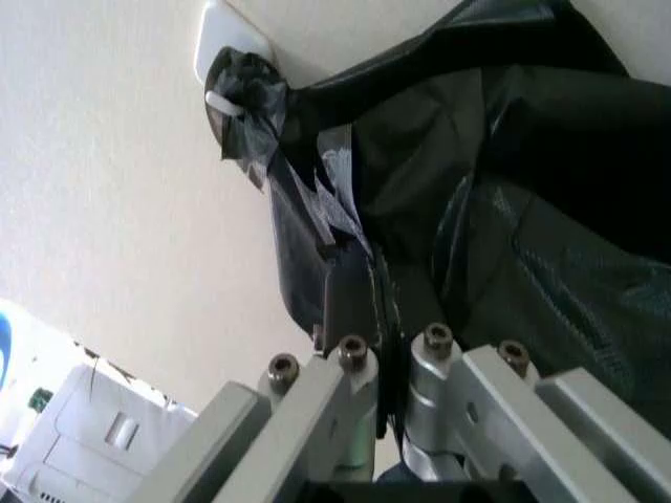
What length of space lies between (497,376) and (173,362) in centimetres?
57.5

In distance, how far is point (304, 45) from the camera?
22.3 centimetres

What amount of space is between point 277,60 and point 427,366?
0.20 meters

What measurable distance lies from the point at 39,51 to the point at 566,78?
38.3 cm

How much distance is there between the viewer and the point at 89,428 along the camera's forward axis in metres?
1.07

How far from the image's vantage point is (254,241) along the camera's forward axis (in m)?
0.34

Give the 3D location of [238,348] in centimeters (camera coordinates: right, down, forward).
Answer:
(-13.0, 9.8, 47.5)

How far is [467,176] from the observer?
15.0cm

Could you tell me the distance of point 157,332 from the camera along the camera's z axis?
1.671 ft

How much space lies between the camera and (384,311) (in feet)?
0.37

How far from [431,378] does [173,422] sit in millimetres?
1323

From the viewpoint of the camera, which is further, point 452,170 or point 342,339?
point 452,170

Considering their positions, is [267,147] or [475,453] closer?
[475,453]

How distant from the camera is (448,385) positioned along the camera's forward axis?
8.9cm

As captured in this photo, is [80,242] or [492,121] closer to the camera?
[492,121]

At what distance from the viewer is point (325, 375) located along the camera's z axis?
3.13 inches

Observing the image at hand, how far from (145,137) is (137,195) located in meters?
0.06

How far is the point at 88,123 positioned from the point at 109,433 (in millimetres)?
1059

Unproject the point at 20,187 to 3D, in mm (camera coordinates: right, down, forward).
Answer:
(-366, -59, 398)

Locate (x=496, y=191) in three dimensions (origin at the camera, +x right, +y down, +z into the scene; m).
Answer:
(0.076, -0.022, 0.158)

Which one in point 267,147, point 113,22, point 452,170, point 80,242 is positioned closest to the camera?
point 452,170

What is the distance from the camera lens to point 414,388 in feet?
0.31

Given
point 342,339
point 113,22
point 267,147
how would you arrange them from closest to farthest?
1. point 342,339
2. point 267,147
3. point 113,22
